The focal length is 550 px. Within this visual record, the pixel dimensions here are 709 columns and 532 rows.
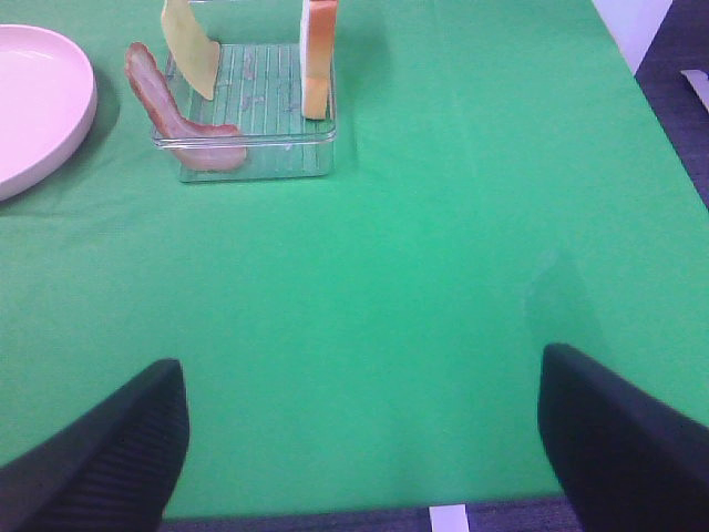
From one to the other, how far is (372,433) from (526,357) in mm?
110

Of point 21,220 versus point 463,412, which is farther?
point 21,220

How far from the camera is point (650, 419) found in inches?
3.37

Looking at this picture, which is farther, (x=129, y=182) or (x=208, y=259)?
(x=129, y=182)

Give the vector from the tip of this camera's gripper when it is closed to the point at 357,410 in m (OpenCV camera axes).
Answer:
(0.002, 0.069, 0.216)

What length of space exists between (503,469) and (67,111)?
431mm

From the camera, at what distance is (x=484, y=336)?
1.193 feet

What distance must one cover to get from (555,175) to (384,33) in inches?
8.87

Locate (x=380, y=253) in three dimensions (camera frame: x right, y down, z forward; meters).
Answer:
(0.019, 0.006, 0.400)

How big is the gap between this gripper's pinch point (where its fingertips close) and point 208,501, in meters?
0.232

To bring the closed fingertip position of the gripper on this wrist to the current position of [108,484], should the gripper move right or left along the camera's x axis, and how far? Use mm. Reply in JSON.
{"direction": "left", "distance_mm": 38}

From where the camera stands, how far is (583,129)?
0.471 metres

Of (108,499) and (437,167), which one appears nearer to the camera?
(108,499)

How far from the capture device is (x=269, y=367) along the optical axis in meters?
0.351

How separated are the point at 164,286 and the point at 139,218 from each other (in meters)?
0.066

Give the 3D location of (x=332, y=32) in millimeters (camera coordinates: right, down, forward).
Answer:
(-15, -152, 398)

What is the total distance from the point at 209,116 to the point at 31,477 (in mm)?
433

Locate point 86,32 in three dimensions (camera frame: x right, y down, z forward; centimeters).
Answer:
(-26.0, -20.7, 54.4)

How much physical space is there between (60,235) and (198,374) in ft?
0.520

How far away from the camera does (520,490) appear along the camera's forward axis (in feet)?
1.022

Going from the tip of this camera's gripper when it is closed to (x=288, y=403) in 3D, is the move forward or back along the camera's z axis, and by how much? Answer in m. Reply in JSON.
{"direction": "forward", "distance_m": 0.218}

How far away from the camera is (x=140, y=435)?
0.096 metres

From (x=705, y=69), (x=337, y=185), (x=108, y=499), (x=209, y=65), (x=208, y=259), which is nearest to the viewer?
(x=108, y=499)

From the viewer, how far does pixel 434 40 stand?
1.772 feet

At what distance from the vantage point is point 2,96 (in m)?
0.460

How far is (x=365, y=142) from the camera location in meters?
0.463

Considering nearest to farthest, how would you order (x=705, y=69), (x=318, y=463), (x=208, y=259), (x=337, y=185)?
(x=318, y=463) → (x=208, y=259) → (x=337, y=185) → (x=705, y=69)
